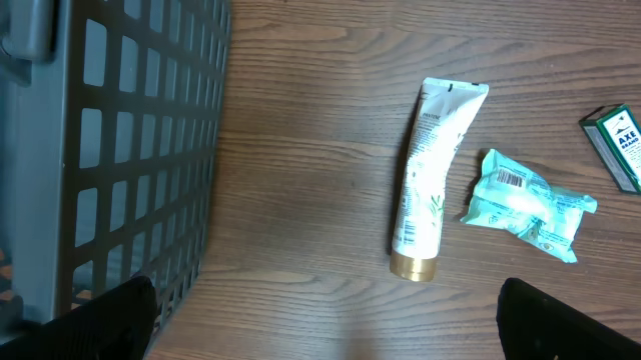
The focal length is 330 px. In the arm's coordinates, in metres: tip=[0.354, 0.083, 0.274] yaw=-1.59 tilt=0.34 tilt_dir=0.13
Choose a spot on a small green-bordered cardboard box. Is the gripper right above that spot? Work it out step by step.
Small green-bordered cardboard box: at (611, 126)
Going straight down, the gripper lands at: (333, 182)
Gap right in the image ~ 0.276 m
Gap up in the image ~ 0.064 m
Image right, in the arm's axes = (cos(yaw), sin(yaw)) = (cos(-1.59), sin(-1.59)) = (-0.019, -1.000)
Image up, in the arm's axes = (-sin(yaw), cos(yaw)) = (1.000, -0.019)
Move = gap right * image right + gap up * image up = 0.276 * (-0.019, -1.000) + 0.064 * (1.000, -0.019) = (0.059, -0.277) m
New position = tip + move = (0.354, 0.083) + (0.059, -0.277) = (0.413, -0.194) m
Distance to move = sqrt(0.059**2 + (-0.277)**2) = 0.283 m
Lined up (within 0.02 m)? 0.283 >= 0.02, so no
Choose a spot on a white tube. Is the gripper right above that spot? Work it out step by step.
White tube: at (451, 101)
Going straight down, the gripper lands at: (333, 182)
Gap right in the image ~ 0.111 m
Gap up in the image ~ 0.085 m
Image right, in the arm's axes = (cos(yaw), sin(yaw)) = (cos(-1.59), sin(-1.59)) = (-0.019, -1.000)
Image up, in the arm's axes = (-sin(yaw), cos(yaw)) = (1.000, -0.019)
Move = gap right * image right + gap up * image up = 0.111 * (-0.019, -1.000) + 0.085 * (1.000, -0.019) = (0.083, -0.113) m
New position = tip + move = (0.354, 0.083) + (0.083, -0.113) = (0.437, -0.030) m
Distance to move = sqrt(0.083**2 + (-0.113)**2) = 0.140 m
Lined up (within 0.02 m)? 0.140 >= 0.02, so no
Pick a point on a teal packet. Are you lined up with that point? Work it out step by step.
Teal packet: at (528, 208)
Going straight down, the gripper lands at: (333, 182)
Gap right in the image ~ 0.194 m
Gap up in the image ~ -0.018 m
Image right, in the arm's axes = (cos(yaw), sin(yaw)) = (cos(-1.59), sin(-1.59)) = (-0.019, -1.000)
Image up, in the arm's axes = (-sin(yaw), cos(yaw)) = (1.000, -0.019)
Move = gap right * image right + gap up * image up = 0.194 * (-0.019, -1.000) + (-0.018) * (1.000, -0.019) = (-0.022, -0.194) m
New position = tip + move = (0.354, 0.083) + (-0.022, -0.194) = (0.332, -0.111) m
Distance to move = sqrt((-0.022)**2 + (-0.194)**2) = 0.195 m
Lined up (within 0.02 m)? 0.195 >= 0.02, so no
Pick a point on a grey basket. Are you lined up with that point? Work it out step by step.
Grey basket: at (112, 118)
Going straight down, the gripper lands at: (333, 182)
Gap right in the image ~ -0.102 m
Gap up in the image ~ 0.055 m
Image right, in the arm's axes = (cos(yaw), sin(yaw)) = (cos(-1.59), sin(-1.59)) = (-0.019, -1.000)
Image up, in the arm's axes = (-sin(yaw), cos(yaw)) = (1.000, -0.019)
Move = gap right * image right + gap up * image up = -0.102 * (-0.019, -1.000) + 0.055 * (1.000, -0.019) = (0.057, 0.101) m
New position = tip + move = (0.354, 0.083) + (0.057, 0.101) = (0.411, 0.184) m
Distance to move = sqrt(0.057**2 + 0.101**2) = 0.116 m
Lined up (within 0.02 m)? 0.116 >= 0.02, so no
